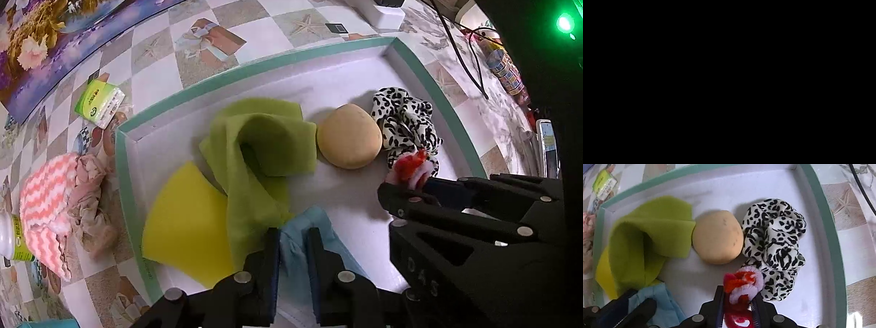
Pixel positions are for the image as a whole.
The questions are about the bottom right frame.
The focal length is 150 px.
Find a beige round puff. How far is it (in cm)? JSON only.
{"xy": [717, 237], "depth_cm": 13.0}
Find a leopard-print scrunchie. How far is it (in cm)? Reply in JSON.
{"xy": [774, 238], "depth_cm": 11.0}
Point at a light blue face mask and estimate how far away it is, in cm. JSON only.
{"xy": [662, 298], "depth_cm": 11.6}
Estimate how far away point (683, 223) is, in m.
0.138
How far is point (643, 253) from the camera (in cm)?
13.2
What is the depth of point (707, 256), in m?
0.135
